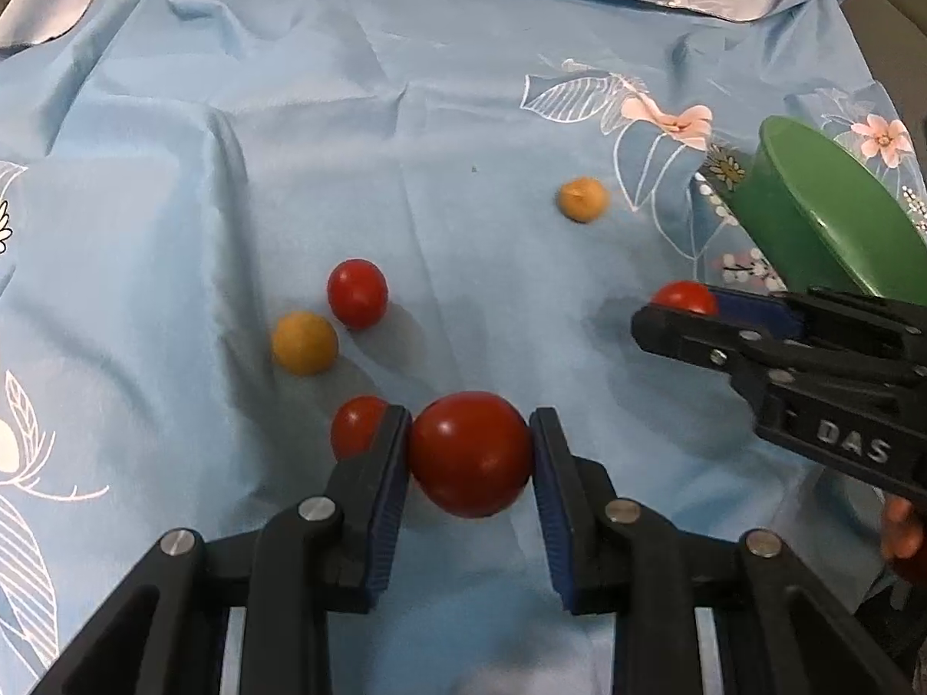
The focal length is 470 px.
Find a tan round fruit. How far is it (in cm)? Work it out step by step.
Position in the image: (305, 342)
Edges: (305, 311), (305, 377)
Size in pixels = 377 - 311 = 66 px
True size ~ 2.5 cm
Distance = focal length * true size / size in pixels = 470 * 2.5 / 66 = 17.8 cm
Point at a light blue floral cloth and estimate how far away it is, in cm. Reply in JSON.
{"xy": [338, 124], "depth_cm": 24.0}
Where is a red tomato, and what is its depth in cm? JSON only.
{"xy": [470, 454], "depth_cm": 10.1}
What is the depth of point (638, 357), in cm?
22.0
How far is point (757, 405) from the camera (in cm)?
11.1
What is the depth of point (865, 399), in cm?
8.5
